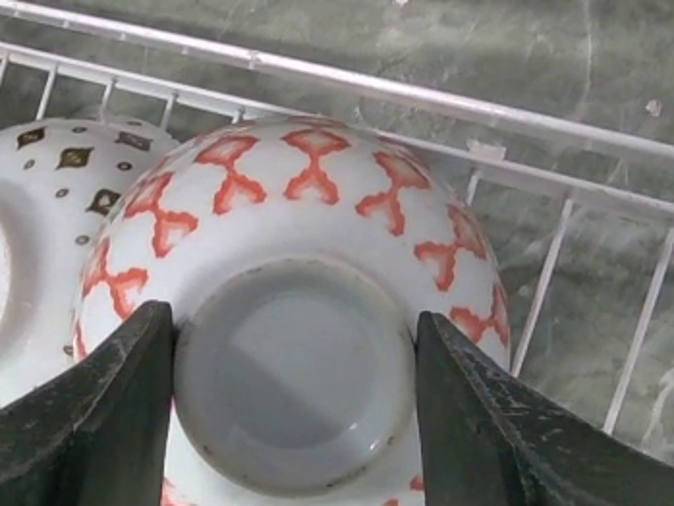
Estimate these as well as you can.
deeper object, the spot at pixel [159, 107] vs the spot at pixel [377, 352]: the spot at pixel [159, 107]
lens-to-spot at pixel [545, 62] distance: 0.251 m
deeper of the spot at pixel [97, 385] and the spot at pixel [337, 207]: the spot at pixel [337, 207]
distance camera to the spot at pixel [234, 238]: 0.155 m
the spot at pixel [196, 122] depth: 0.295 m
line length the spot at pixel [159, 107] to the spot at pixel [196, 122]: 0.019 m
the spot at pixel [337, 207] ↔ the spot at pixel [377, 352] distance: 0.032 m
